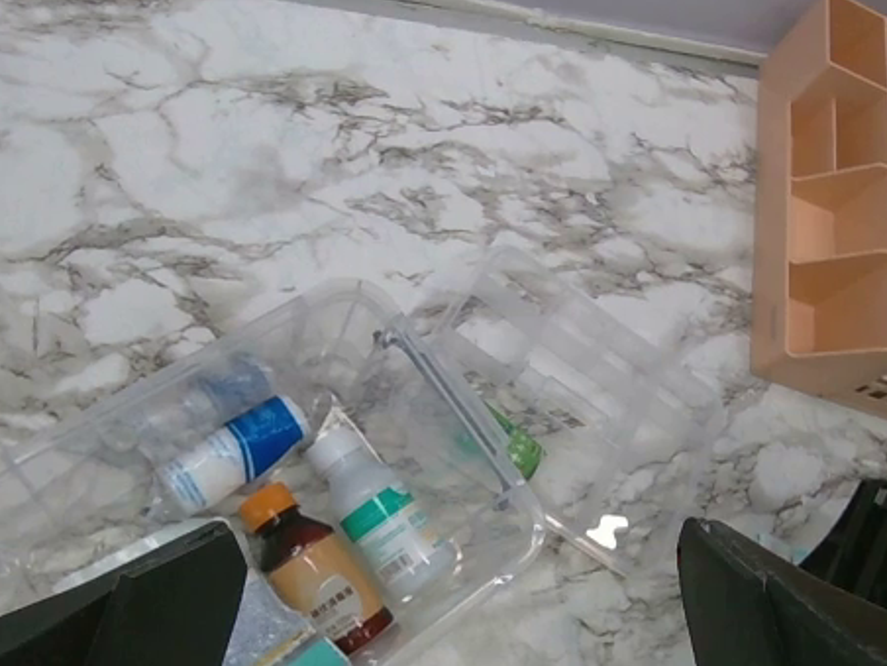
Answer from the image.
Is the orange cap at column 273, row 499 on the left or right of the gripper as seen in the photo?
Left
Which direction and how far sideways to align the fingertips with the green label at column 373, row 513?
Left: 5.8 centimetres
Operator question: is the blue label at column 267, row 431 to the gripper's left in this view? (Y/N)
Y
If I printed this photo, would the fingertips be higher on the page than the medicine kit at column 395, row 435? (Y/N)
N
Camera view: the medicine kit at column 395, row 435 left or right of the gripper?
Left
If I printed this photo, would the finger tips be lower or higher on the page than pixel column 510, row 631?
Higher
